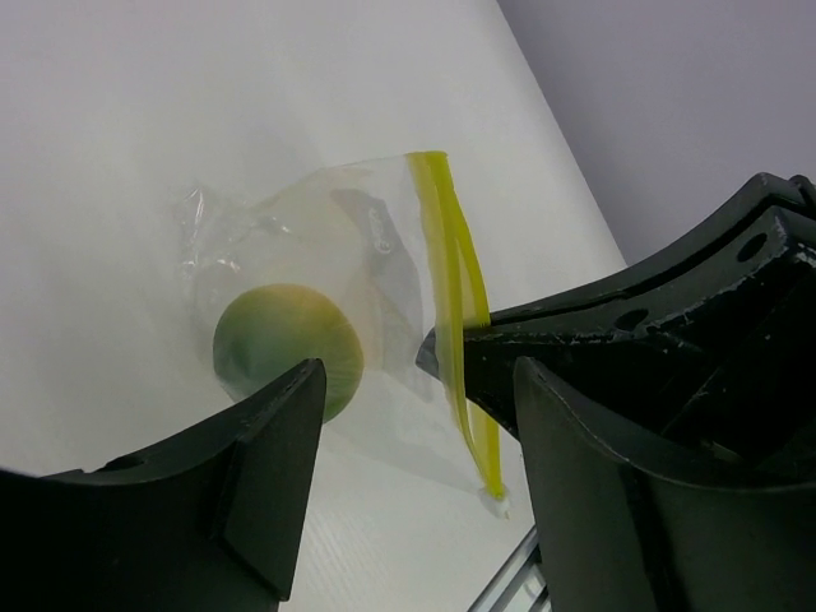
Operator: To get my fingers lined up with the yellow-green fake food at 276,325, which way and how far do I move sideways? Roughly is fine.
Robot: Left by 0.06 m
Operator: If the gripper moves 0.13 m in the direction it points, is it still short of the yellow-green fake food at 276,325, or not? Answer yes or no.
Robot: No
